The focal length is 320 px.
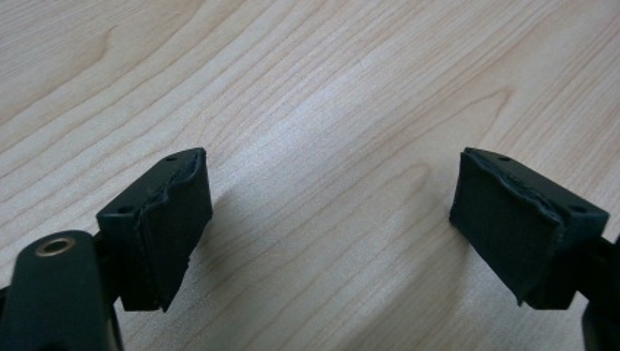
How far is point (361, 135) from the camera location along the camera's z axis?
0.374 feet

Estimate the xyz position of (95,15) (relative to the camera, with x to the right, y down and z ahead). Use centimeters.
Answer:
(-9.4, -7.1, 13.8)

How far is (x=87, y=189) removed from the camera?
10.5 centimetres

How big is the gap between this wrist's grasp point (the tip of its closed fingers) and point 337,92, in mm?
35

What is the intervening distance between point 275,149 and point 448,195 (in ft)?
0.20

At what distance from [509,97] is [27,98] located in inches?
7.26

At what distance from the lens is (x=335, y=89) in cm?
12.2

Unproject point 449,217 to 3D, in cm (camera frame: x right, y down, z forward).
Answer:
(4.5, 1.3, 10.2)

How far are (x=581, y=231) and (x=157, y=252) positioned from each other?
0.08 meters

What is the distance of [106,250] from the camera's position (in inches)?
2.54

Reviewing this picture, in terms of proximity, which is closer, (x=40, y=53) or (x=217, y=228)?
(x=217, y=228)

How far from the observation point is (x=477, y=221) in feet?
0.26

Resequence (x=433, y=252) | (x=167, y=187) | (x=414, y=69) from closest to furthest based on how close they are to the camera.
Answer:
1. (x=167, y=187)
2. (x=433, y=252)
3. (x=414, y=69)

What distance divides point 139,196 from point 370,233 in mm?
66

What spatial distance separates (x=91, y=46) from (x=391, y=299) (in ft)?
0.49

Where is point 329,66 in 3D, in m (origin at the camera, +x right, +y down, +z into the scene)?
(0.008, -0.044, 0.127)

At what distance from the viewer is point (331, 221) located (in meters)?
0.10

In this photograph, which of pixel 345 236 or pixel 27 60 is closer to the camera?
pixel 345 236

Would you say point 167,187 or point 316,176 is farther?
point 316,176

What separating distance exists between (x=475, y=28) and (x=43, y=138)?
17.6 cm

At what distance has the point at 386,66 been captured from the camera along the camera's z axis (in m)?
0.13

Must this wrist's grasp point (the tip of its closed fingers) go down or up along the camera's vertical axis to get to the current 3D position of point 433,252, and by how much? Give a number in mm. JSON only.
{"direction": "down", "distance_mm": 22}

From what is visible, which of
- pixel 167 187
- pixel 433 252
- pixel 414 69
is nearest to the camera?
pixel 167 187

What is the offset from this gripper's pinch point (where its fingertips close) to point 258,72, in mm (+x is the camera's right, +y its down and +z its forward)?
(-31, -43, 14)

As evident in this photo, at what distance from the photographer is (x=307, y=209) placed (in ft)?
0.34

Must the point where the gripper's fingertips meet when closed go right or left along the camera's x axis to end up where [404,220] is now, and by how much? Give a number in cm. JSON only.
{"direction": "right", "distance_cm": 2.0}

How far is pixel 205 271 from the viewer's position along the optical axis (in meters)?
0.10
